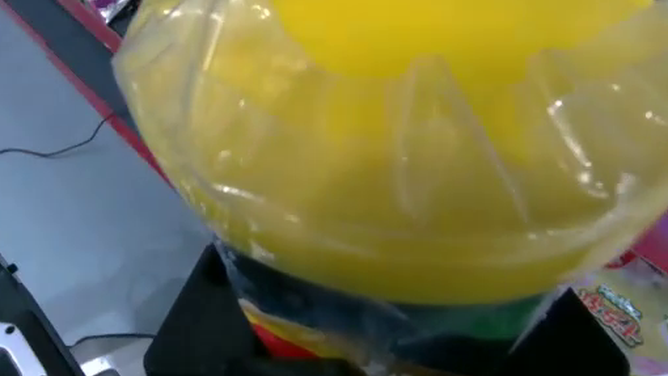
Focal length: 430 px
Prompt: How far is point column 63, row 215 from where the picture was taken?
Response: 125 centimeters

Prompt: Tell me if point column 64, row 84 is nearer to the camera than 240 centimeters. True or false?
Response: true

Prompt: Point column 89, row 233 or point column 13, row 39: which one is nearer the camera?
Response: point column 89, row 233

Prompt: From the camera's point of view, is point column 618, row 312 or point column 64, row 22 farther away?
Response: point column 64, row 22

Prompt: How far does the camera sit from point column 17, row 152?
Response: 133 centimeters

Prompt: Find the distance between point column 64, row 84 and point column 17, row 152.
Response: 27 centimeters

